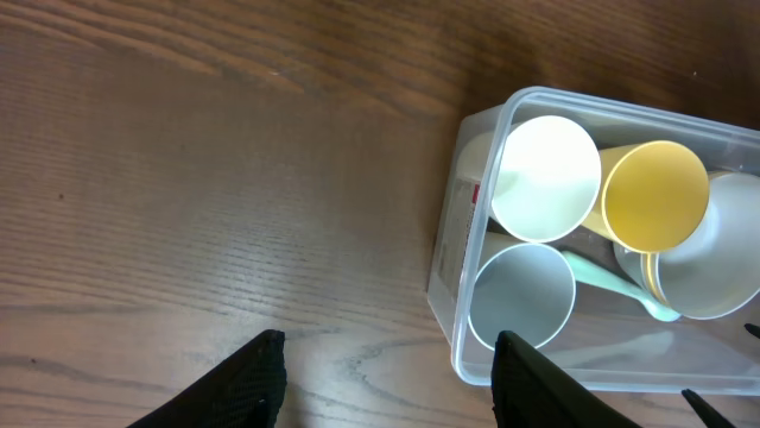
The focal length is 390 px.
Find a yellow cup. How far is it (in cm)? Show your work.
Pixel: (650, 207)
Endpoints: (636, 250), (663, 140)
Size in the image = √((663 − 636)² + (250 − 140)²) = 113 px
Actual size ≈ 7.3 cm
Depth = focal length × actual size / size in the image = 390 × 7.3 / 113 = 25.2 cm
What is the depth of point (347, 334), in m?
0.329
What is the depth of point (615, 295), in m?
0.371
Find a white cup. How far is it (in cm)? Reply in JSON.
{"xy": [524, 295], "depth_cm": 28.7}
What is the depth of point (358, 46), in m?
0.286
